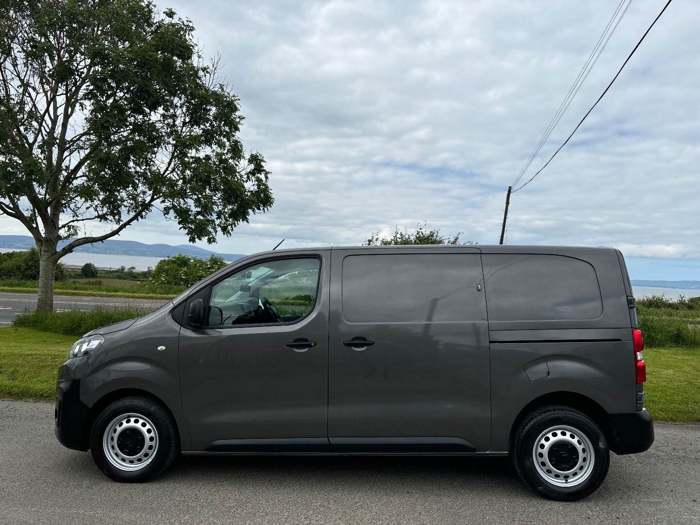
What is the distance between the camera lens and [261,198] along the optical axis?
15.8 m

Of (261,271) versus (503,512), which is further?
(261,271)

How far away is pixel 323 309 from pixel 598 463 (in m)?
2.44

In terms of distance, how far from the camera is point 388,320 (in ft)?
14.3

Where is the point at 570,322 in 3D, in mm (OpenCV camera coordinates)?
(1773, 482, 4348)

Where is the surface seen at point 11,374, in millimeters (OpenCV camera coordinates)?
(-5036, 1669, 8070)

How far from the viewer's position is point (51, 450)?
17.0 feet

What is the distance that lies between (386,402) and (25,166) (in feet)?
37.8

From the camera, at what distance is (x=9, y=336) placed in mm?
12555

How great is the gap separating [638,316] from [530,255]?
11.4 metres

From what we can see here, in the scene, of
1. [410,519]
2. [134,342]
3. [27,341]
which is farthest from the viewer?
[27,341]

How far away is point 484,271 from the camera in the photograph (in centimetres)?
448

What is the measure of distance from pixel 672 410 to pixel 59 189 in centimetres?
1435

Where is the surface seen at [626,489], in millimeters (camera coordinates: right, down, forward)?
(2261, 1856, 4426)

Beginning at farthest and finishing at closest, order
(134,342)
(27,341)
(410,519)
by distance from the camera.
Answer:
1. (27,341)
2. (134,342)
3. (410,519)

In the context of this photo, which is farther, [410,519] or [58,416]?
[58,416]

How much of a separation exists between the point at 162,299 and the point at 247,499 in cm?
2365

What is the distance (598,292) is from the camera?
441cm

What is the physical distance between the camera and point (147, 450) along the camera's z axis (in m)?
4.43

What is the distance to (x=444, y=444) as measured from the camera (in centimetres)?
429

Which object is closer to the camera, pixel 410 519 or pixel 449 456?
pixel 410 519

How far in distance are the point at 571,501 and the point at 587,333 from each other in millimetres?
1304

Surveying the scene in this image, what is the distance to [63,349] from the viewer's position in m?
9.93
